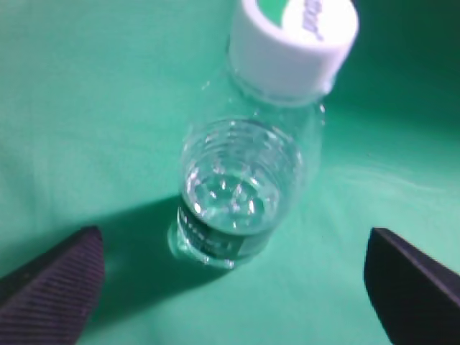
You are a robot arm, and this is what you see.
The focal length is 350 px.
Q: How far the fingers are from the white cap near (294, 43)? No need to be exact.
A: Roughly 7 centimetres.
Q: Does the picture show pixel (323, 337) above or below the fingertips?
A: Below.
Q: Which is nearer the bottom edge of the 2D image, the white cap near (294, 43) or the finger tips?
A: The finger tips.
